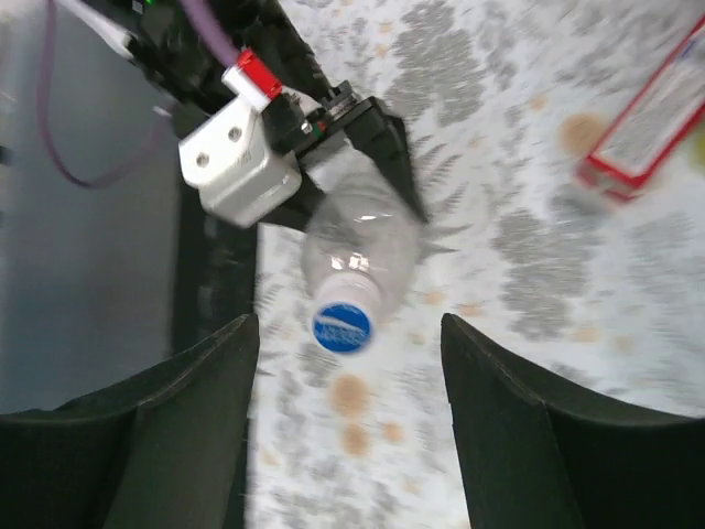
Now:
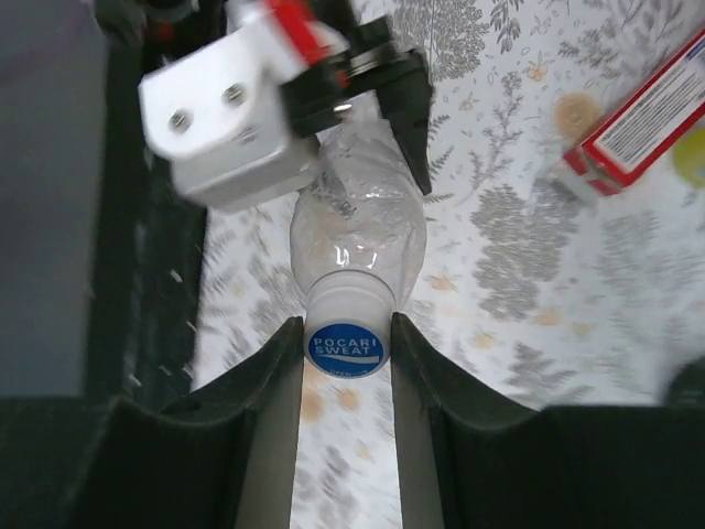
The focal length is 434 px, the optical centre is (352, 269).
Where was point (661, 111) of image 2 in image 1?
[661, 114]
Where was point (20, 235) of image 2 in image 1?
[115, 306]
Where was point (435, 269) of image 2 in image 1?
[463, 297]
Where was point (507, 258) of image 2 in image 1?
[532, 278]
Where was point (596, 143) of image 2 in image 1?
[598, 154]
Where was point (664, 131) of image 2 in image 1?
[668, 131]
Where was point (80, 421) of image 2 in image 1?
on the gripper
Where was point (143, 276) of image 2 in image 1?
[208, 330]
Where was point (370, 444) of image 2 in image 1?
on the gripper
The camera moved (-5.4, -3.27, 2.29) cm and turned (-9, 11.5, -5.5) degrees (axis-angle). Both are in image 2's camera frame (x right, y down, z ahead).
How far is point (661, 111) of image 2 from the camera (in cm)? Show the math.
In image 1: (661, 114)
Lens distortion: small
Without the rotation = (661, 114) rotated by (9, -11.5, 5.5) degrees = (574, 81)
Parallax in x = 574 - 661 = -87 px
Pixels from centre = 574 - 352 = 222 px
Depth = (focal length * move right - pixels from centre * move ahead) / parallax = (434 * (-5.4) - 222 * 2.29) / (-87) = (-2343.6 - 508.38) / (-87) = -2851.98 / (-87) = 32.8 cm
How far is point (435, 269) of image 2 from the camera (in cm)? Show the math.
In image 1: (463, 297)
Lens distortion: small
Without the rotation = (463, 297) rotated by (9, -11.5, 5.5) degrees = (374, 235)
Parallax in x = 374 - 435 = -61 px
Pixels from centre = 374 - 352 = 22 px
Depth = (focal length * move right - pixels from centre * move ahead) / parallax = (434 * (-5.4) - 22 * 2.29) / (-61) = (-2343.6 - 50.38) / (-61) = -2393.98 / (-61) = 39.2 cm
